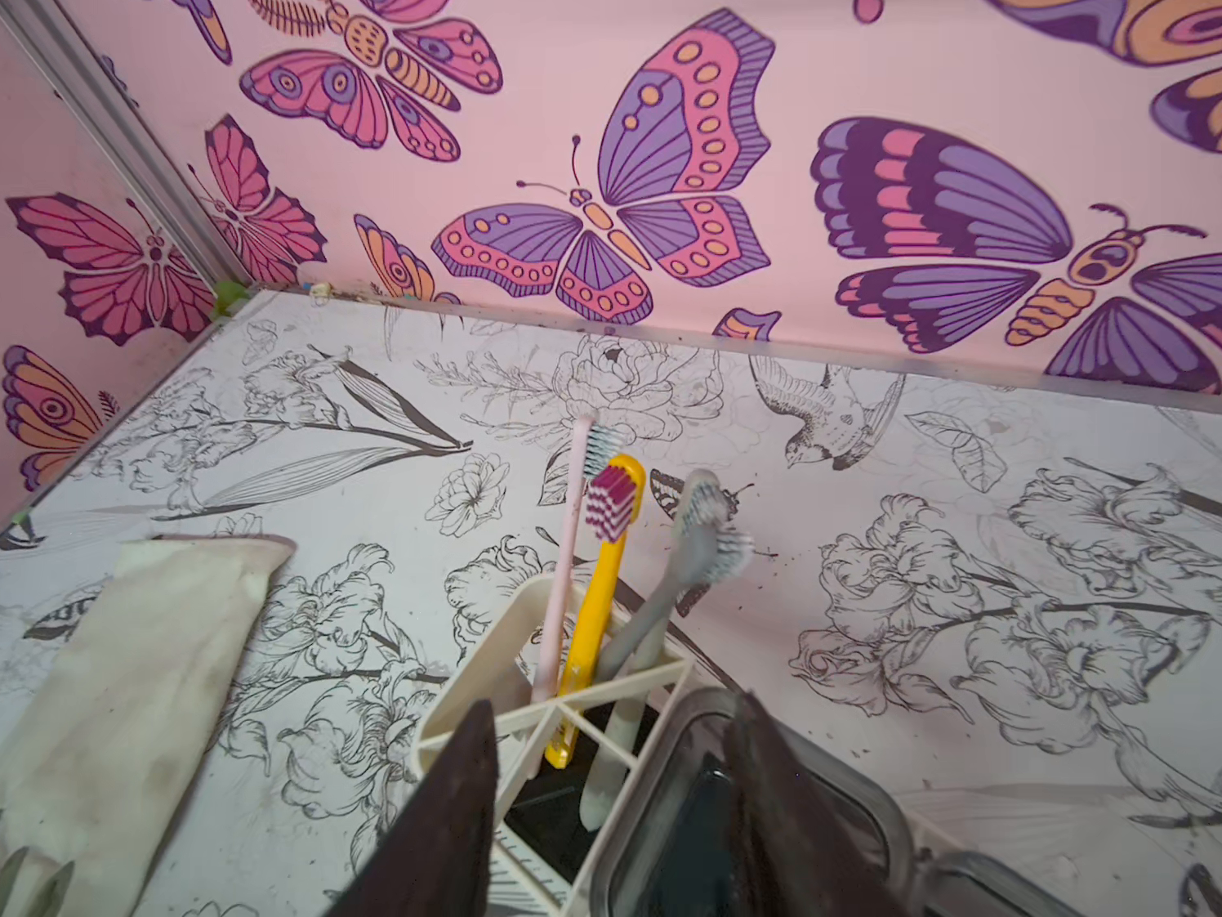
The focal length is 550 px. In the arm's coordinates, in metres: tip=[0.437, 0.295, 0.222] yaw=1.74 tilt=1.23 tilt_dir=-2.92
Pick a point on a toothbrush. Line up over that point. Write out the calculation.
Toothbrush: pixel (617, 489)
Spot straight below the gripper: (688, 887)
Offset right in the picture ≈ -0.003 m
Offset up in the picture ≈ 0.068 m
Picture right, in the arm's axes = (cos(yaw), sin(yaw)) = (cos(1.74), sin(1.74)) = (-0.168, 0.986)
Picture up, in the arm's axes = (-sin(yaw), cos(yaw)) = (-0.986, -0.168)
Move = offset right × picture right + offset up × picture up = -0.003 × (-0.168, 0.986) + 0.068 × (-0.986, -0.168) = (-0.067, -0.014) m
Target = tip + move = (0.437, 0.295) + (-0.067, -0.014) = (0.370, 0.281) m
Distance to move = √((-0.067)² + (-0.014)²) = 0.068 m
Lined up before moving (within 0.02 m)? 0.068 ≥ 0.02, so no
